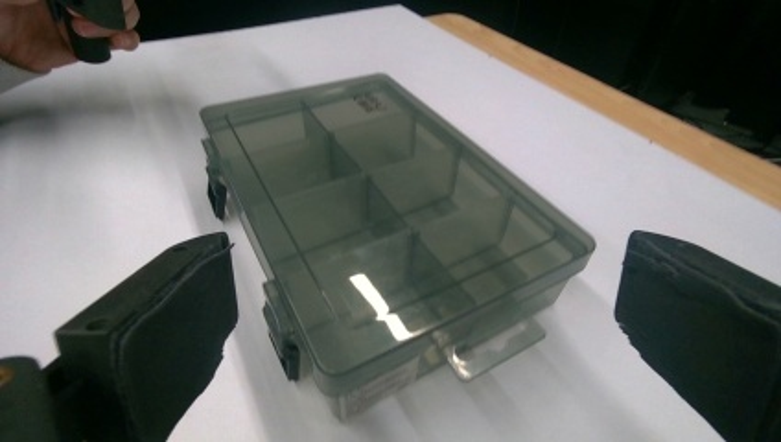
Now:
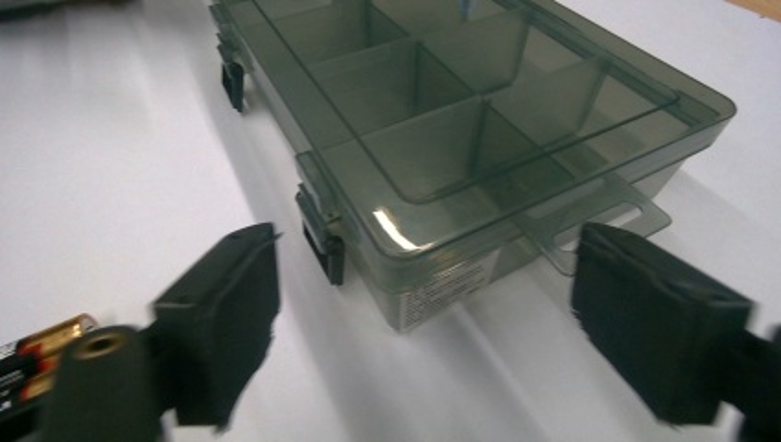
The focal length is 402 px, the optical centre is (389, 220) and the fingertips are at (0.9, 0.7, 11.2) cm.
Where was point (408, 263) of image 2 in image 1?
[341, 377]
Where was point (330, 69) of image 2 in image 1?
[294, 201]
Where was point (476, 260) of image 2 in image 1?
[399, 366]
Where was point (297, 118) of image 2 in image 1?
[264, 250]
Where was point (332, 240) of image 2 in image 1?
[289, 348]
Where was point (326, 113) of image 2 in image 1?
[287, 246]
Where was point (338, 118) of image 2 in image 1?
[295, 250]
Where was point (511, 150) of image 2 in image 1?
[432, 276]
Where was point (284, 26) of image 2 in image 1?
[259, 160]
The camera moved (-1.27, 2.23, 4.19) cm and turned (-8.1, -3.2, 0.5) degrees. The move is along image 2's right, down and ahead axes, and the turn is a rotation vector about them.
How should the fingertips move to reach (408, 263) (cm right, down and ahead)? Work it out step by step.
Match in image 1: (341, 377)
Lens distortion: small
With the camera's turn undone = (341, 377) rotated by (8.1, 3.2, -0.5) degrees = (366, 314)
Shift in y = 314 − 263 = 51 px
Pixels from centre = 314 − 220 = 94 px
Depth = (focal length × move down − pixels from centre × move ahead) ÷ shift = (402 × 2.23 − 94 × 4.19) ÷ 51 = (896.46 − 393.86) ÷ 51 = 502.6 ÷ 51 = 9.9 cm
Right of the camera = (x − centre x) × depth ÷ focal length = (408 − 389) × 9.9 ÷ 402 = 0.5 cm
Down from the camera = (y − centre y) × depth ÷ focal length = (263 − 220) × 9.9 ÷ 402 = 1.1 cm
Offset = (right, down, depth) − fingertips = (0.5, 1.1, 9.9) − (0.9, 0.7, 11.2) = (-0.4, 0.4, -1.3) cm
Is that point where the fingertips would close? yes
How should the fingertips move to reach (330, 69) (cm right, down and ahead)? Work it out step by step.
Match in image 1: (294, 201)
Lens distortion: small
With the camera's turn undone = (294, 201) rotated by (8.1, 3.2, -0.5) degrees = (316, 145)
Shift in y = 145 − 69 = 76 px
Pixels from centre = 145 − 220 = -75 px
Depth = (focal length × move down − pixels from centre × move ahead) ÷ shift = (402 × 2.23 − (-75) × 4.19) ÷ 76 = (896.46 − (-314.25)) ÷ 76 = 1210.71 ÷ 76 = 15.9 cm
Right of the camera = (x − centre x) × depth ÷ focal length = (330 − 389) × 15.9 ÷ 402 = -2.3 cm
Down from the camera = (y − centre y) × depth ÷ focal length = (69 − 220) × 15.9 ÷ 402 = -6.0 cm
Offset = (right, down, depth) − fingertips = (-2.3, -6.0, 15.9) − (0.9, 0.7, 11.2) = (-3.2, -6.7, 4.7) cm
Is that point where the fingertips would close? no
